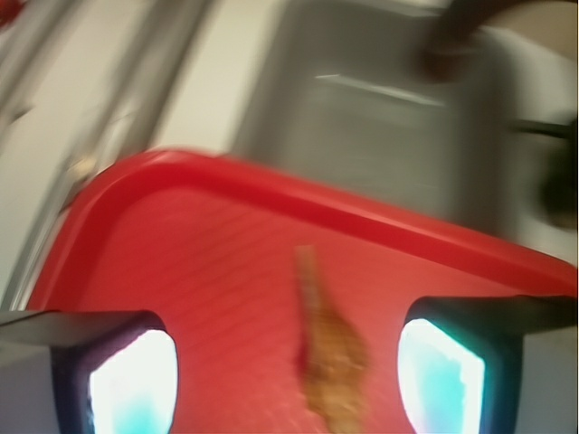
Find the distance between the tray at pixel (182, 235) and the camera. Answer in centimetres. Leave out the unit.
18.5
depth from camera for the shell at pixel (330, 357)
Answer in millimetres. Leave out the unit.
171
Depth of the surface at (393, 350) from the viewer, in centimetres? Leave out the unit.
17.5
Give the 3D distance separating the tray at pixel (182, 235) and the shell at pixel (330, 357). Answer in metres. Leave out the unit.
0.115
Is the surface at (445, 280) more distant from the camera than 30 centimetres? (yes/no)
no
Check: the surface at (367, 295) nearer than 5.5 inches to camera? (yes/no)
no
